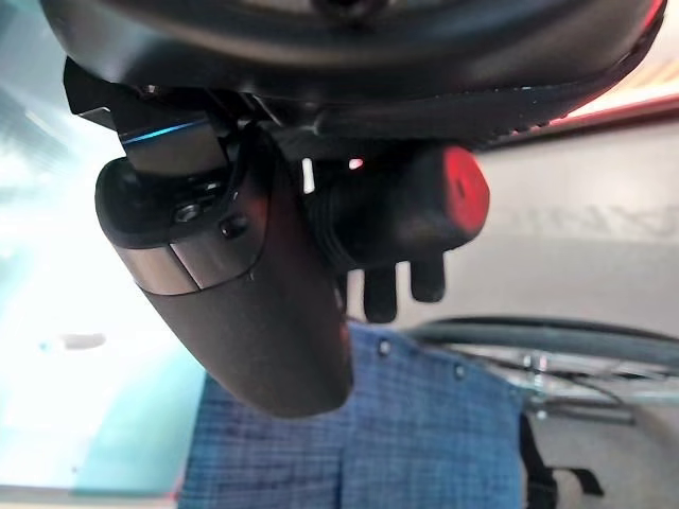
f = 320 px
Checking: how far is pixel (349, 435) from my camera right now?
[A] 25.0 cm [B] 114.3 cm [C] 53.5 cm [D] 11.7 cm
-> A
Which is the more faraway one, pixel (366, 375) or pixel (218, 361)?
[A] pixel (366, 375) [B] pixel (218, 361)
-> A
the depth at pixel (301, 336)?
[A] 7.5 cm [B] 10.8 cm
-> A
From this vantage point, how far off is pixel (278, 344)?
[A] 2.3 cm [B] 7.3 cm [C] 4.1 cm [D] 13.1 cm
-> B
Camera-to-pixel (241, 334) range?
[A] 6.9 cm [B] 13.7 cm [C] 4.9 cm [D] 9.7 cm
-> A
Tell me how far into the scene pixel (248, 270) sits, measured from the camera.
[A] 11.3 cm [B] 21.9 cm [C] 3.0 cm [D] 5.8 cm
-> D
